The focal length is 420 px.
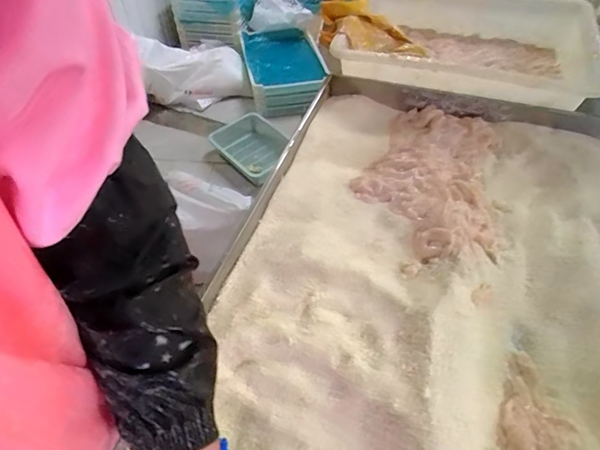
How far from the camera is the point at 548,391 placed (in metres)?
0.521

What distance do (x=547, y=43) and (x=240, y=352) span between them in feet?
3.456

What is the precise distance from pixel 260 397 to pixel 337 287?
0.172 m

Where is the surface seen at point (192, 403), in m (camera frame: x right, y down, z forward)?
(-0.088, 0.144, 0.337)

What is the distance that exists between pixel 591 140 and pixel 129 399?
0.832m

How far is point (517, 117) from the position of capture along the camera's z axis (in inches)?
30.95

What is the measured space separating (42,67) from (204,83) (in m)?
2.127

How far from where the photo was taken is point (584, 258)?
24.33 inches

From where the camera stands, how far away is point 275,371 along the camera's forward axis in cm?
49.2

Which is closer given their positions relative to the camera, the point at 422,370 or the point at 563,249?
the point at 422,370

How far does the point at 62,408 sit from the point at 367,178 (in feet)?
1.862

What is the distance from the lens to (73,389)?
28.1 centimetres

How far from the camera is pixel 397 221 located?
66.6 centimetres

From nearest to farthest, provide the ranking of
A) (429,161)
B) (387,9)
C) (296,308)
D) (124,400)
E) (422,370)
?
(124,400) < (422,370) < (296,308) < (429,161) < (387,9)

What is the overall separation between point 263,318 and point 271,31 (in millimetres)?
2252

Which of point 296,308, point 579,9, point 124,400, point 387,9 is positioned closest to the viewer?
point 124,400

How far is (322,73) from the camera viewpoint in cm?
202.2

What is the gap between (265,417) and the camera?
1.547ft

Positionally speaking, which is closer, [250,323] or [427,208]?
[250,323]

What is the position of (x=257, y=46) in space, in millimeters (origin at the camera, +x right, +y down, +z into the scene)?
(-235, -989, 2267)

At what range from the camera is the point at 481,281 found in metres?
0.594

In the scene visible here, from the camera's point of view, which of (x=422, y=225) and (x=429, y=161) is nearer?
(x=422, y=225)

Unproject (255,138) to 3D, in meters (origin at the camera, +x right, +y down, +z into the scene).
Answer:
(-0.215, -0.416, 1.975)
